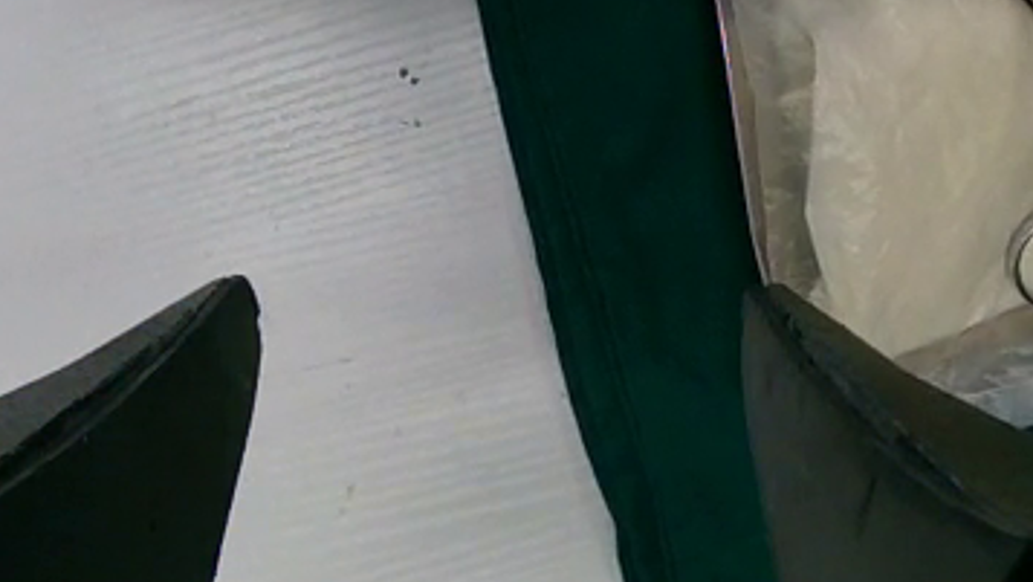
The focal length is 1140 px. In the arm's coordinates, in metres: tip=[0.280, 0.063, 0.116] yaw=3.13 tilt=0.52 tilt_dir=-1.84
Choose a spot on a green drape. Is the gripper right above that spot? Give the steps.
Green drape: pixel (548, 47)
Going straight down, the gripper lands at: (455, 72)
Error right in the image: about 0.019 m
Error up in the image: about 0.006 m
Image right, in the arm's axes = (cos(yaw), sin(yaw)) = (cos(3.13), sin(3.13)) = (-1.000, 0.012)
Image up, in the arm's axes = (-sin(yaw), cos(yaw)) = (-0.012, -1.000)
Move = error right * image right + error up * image up = 0.019 * (-1.000, 0.012) + 0.006 * (-0.012, -1.000) = (-0.019, -0.006) m
New position = tip + move = (0.280, 0.063) + (-0.019, -0.006) = (0.261, 0.057) m
Distance to move = sqrt((-0.019)^2 + (-0.006)^2) = 0.01992 m
Lined up (within 0.02 m)? 0.01992 < 0.02, so yes
